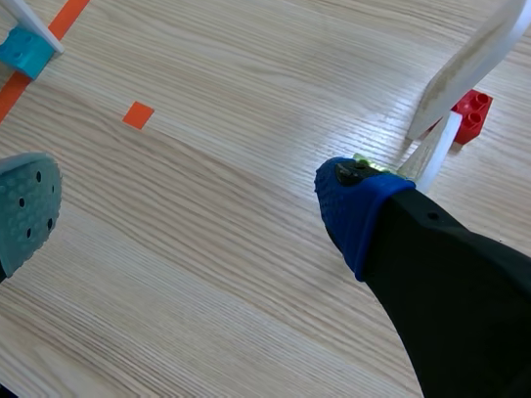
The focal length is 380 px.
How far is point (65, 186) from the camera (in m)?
0.300
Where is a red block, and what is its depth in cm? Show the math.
Position in the image: (473, 107)
Endpoints: (458, 142), (477, 90)
Span in pixels = √((477 − 458)² + (142 − 90)²) = 55 px
Actual span ≈ 3.8 cm
Depth = focal length × actual span / span in pixels = 380 × 3.8 / 55 = 26.3 cm
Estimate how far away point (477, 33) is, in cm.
22.8
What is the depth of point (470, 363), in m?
0.067
